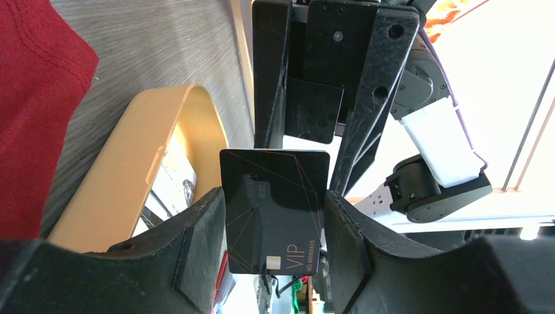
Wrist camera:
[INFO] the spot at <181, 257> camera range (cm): 8
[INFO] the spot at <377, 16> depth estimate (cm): 15
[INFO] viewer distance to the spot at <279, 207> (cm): 15
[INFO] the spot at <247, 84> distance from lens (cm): 54
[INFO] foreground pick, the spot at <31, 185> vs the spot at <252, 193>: spot at <31, 185>
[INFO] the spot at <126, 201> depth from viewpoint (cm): 12
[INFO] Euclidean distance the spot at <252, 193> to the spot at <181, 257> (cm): 7
